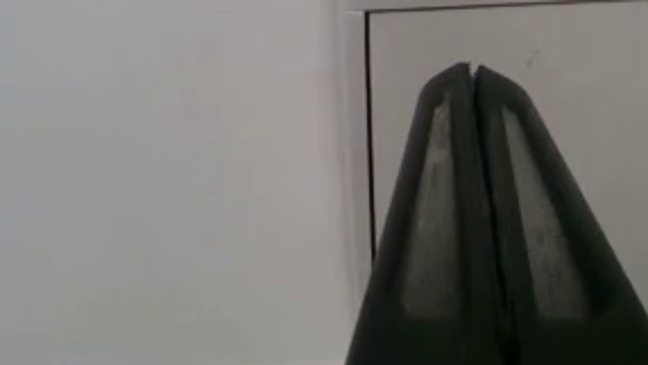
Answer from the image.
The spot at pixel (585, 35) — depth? Approximately 33.3 cm.
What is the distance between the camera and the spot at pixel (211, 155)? About 69.9 cm from the camera.
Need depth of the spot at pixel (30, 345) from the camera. 85.4 cm or so.
